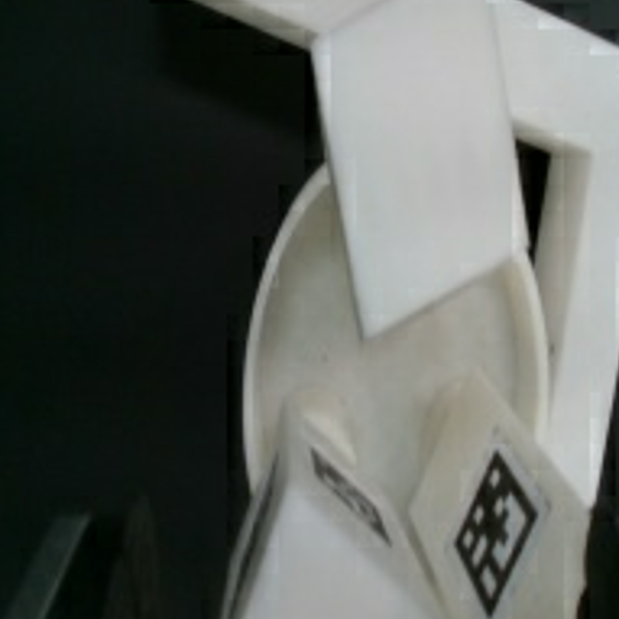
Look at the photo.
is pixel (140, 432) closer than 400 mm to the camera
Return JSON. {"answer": true}
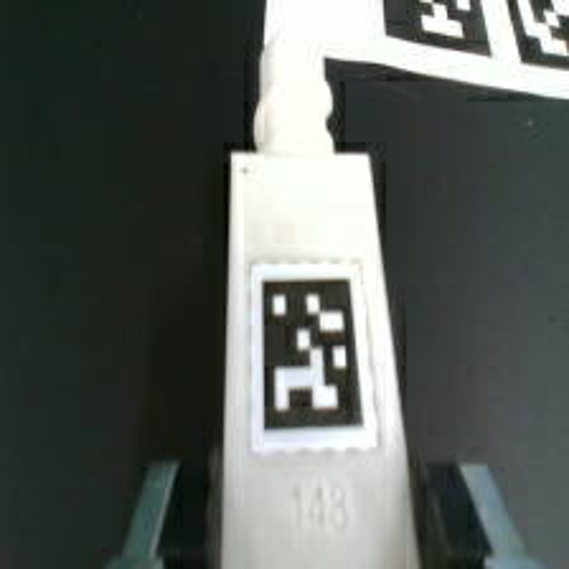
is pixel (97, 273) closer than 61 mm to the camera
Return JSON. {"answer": false}
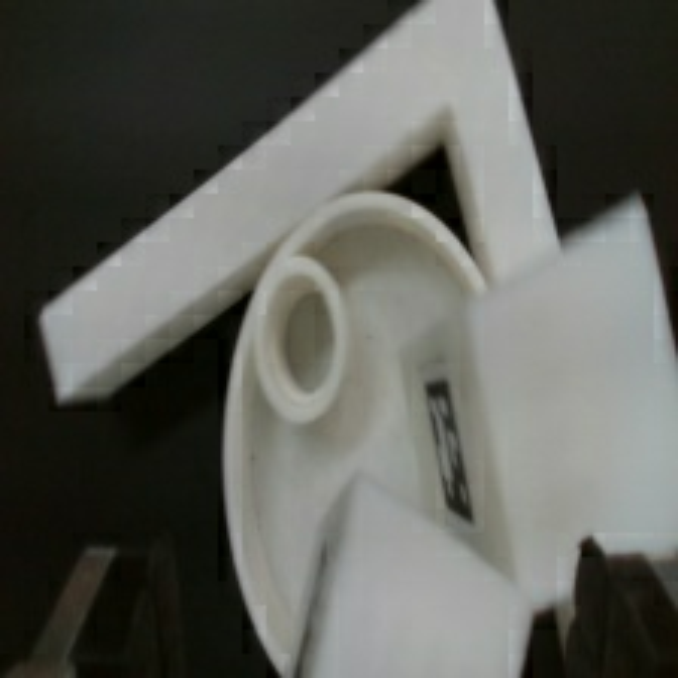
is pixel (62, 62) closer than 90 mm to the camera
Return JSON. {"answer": false}
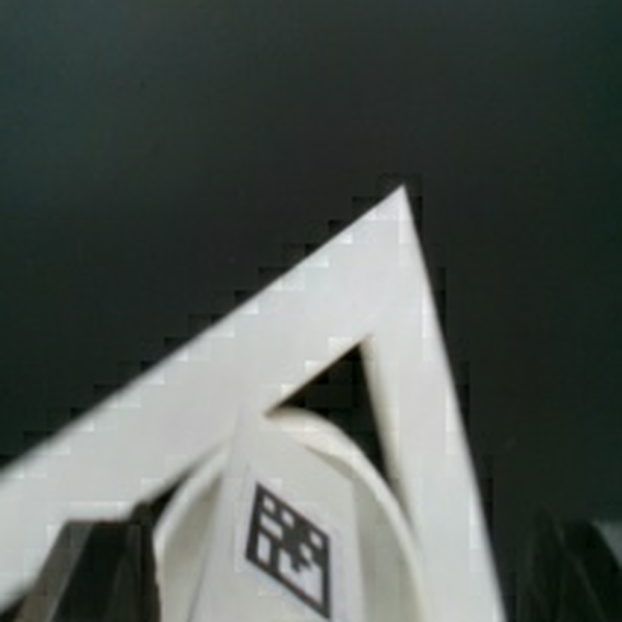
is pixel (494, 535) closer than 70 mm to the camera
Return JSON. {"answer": false}
